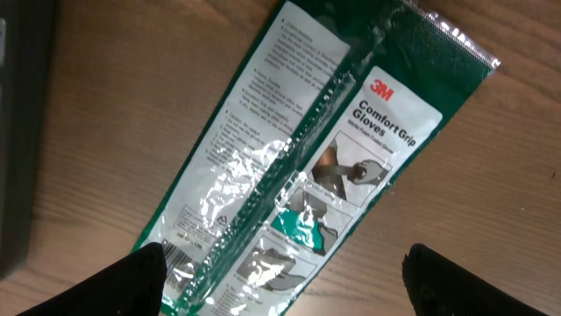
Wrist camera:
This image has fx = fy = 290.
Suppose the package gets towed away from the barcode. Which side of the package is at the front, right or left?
Right.

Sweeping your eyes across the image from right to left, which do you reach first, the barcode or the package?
The package.

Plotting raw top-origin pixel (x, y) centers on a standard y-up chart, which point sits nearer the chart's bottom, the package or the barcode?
The package.

